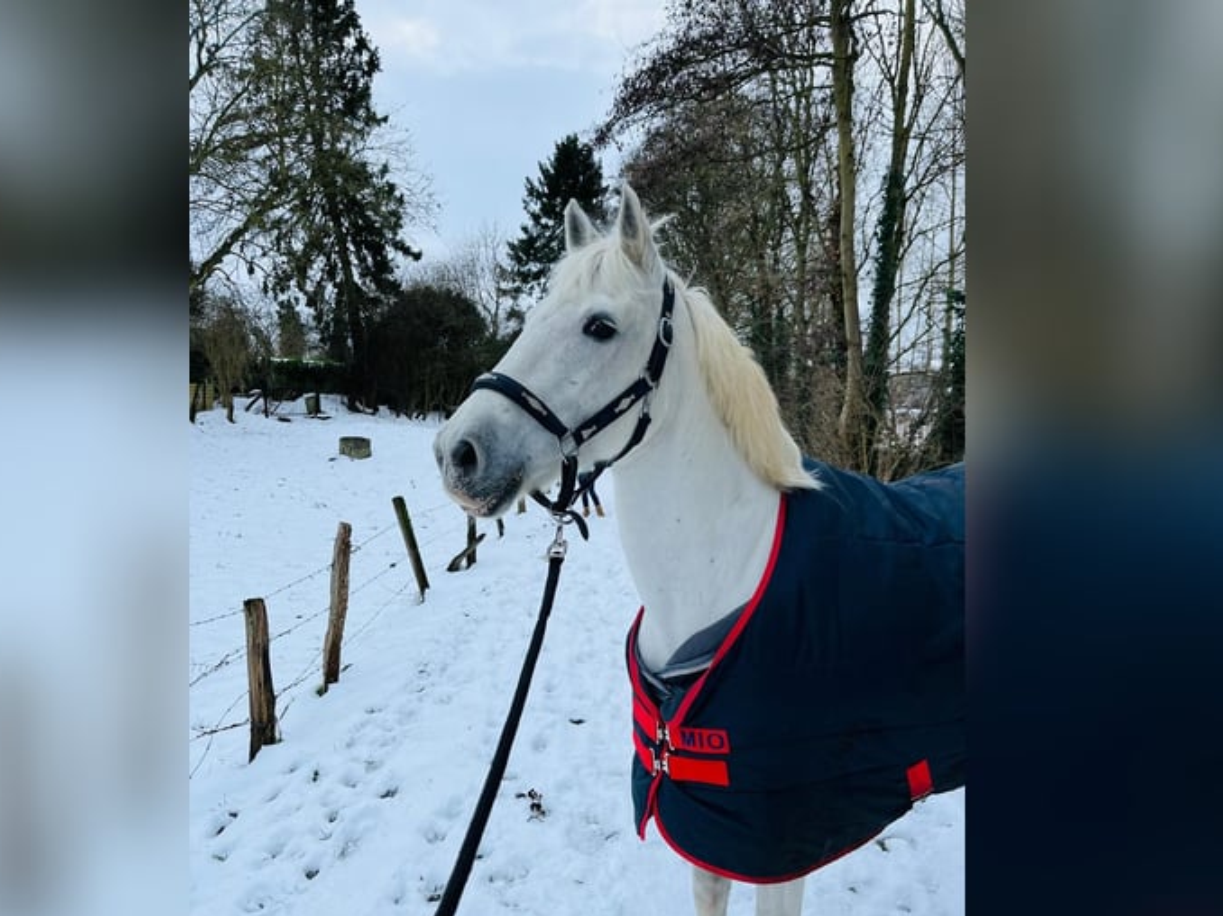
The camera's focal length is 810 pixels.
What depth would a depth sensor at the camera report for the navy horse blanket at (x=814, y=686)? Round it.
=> 5 ft
